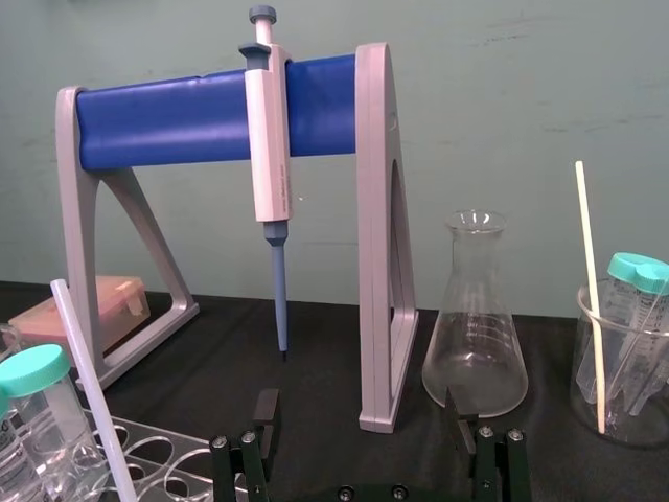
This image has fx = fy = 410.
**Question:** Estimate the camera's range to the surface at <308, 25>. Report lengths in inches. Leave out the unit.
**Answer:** 25.4

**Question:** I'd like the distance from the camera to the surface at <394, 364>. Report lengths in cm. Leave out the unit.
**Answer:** 36.6

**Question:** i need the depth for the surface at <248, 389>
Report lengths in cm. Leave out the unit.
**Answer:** 38.1

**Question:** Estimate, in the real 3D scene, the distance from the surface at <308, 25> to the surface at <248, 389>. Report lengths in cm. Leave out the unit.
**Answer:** 55.7

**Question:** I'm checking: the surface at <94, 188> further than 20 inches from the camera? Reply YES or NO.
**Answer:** NO

